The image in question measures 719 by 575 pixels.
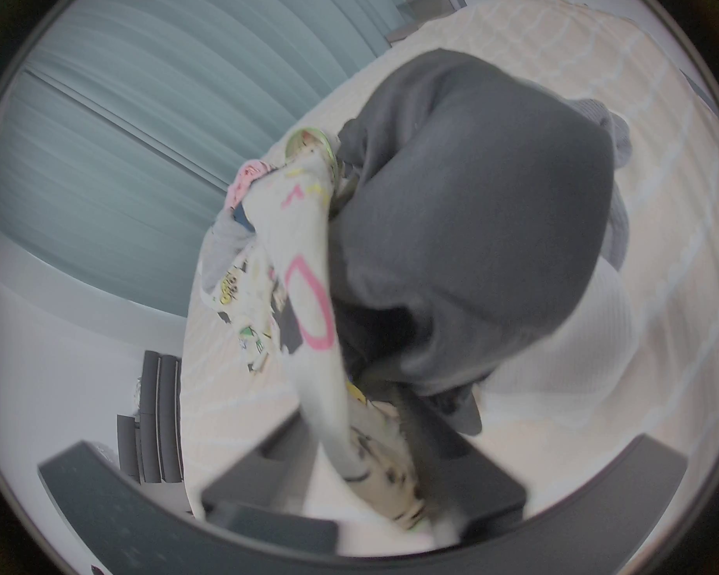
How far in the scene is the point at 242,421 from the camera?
10.93 inches

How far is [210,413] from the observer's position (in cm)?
35.3

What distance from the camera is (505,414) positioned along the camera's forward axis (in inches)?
4.32

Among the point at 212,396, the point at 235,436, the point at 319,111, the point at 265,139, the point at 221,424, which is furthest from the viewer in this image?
the point at 265,139

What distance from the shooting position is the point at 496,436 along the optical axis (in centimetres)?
10.8

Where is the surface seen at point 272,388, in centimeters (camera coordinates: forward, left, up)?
(25.7, 12.3, -14.5)

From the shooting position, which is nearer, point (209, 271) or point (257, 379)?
point (257, 379)

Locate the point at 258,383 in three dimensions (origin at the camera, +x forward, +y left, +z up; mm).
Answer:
(280, 159, -152)

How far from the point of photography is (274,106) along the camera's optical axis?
0.837 m

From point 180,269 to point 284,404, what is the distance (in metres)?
1.931

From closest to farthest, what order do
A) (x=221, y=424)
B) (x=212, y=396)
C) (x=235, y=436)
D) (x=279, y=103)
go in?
(x=235, y=436) < (x=221, y=424) < (x=212, y=396) < (x=279, y=103)

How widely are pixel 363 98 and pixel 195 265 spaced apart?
181.6 centimetres

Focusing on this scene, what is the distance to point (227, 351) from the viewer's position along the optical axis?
0.375 meters

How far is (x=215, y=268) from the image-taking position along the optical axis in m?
0.328

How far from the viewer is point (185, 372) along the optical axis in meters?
0.575

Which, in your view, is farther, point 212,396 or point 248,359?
point 212,396

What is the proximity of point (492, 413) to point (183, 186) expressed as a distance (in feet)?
5.460

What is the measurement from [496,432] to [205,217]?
5.714ft

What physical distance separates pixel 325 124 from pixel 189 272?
1777 millimetres

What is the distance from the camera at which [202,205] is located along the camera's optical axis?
1113mm

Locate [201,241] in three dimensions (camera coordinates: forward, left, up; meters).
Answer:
(1.324, 1.256, 0.359)

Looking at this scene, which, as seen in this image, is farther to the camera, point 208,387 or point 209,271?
point 208,387

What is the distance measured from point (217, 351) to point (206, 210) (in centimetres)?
126.4
